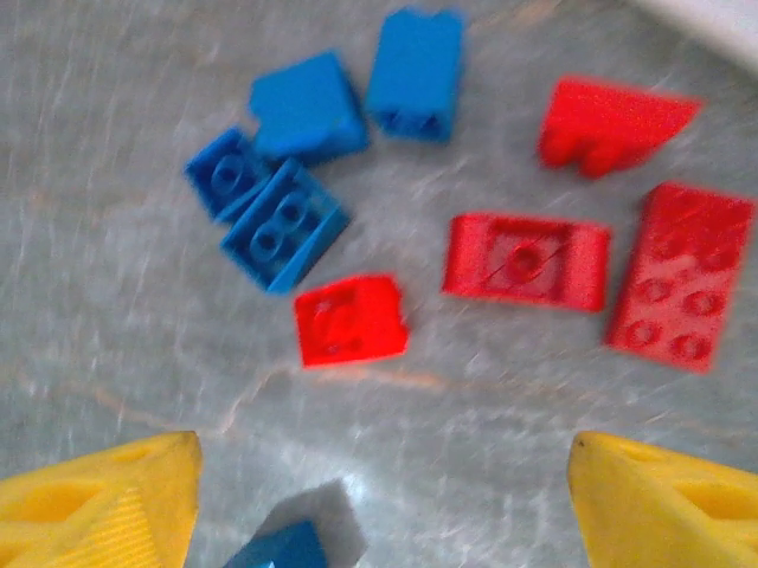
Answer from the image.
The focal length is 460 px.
Operator: What's the hand-relative offset to the blue lego at (411, 99), in millimetres?
Robot: 10 millimetres to the right; 57 millimetres up; 120 millimetres forward.
Operator: how far in front of the tool tip is the studded blue plastic brick at (303, 103), along the approach
Give it in millimetres.
Robot: 130 millimetres.
Operator: From the wrist cam's point of view, where is the studded blue plastic brick at (303, 103) relative to the gripper's aim, horizontally and vertically, in millimetres?
Robot: 33 millimetres to the left; 55 millimetres up.
